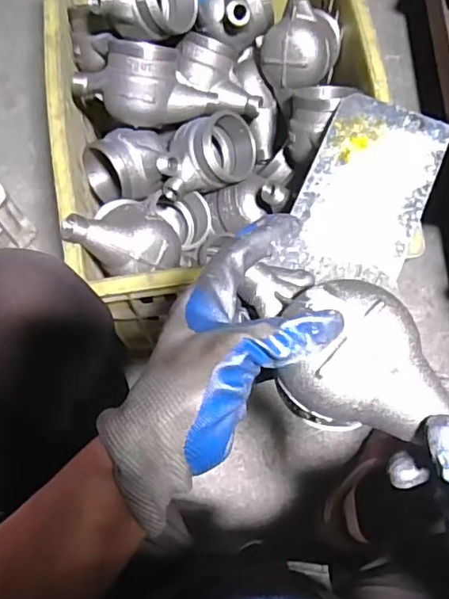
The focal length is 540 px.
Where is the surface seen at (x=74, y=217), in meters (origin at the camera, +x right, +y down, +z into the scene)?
(-0.142, -0.076, 0.515)

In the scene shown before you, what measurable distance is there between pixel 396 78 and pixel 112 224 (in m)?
0.679

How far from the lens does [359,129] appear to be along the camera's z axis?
22.90 inches

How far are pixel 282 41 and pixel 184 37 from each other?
0.113 metres

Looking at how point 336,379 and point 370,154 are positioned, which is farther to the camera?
point 370,154

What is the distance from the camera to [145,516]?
0.263m

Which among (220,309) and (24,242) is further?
(24,242)

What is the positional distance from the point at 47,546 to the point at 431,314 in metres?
0.733

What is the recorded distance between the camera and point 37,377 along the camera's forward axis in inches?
13.73

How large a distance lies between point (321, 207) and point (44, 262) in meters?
0.286

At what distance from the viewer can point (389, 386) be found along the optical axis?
0.279 m

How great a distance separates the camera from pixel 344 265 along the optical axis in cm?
53.1

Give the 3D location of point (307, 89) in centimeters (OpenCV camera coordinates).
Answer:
(9.6, -24.2, 65.1)

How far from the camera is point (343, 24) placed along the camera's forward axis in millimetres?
680

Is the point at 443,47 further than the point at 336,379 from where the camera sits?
Yes

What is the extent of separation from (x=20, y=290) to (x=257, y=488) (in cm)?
51.3

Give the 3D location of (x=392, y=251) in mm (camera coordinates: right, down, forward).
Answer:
(164, -46, 538)

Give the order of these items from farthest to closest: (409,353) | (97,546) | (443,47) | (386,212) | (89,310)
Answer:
(443,47)
(386,212)
(89,310)
(409,353)
(97,546)

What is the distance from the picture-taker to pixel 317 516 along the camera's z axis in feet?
2.427

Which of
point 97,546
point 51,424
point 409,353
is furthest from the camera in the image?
point 51,424

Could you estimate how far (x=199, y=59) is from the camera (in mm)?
656

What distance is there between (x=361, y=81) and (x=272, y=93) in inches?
4.63

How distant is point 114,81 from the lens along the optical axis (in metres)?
0.602
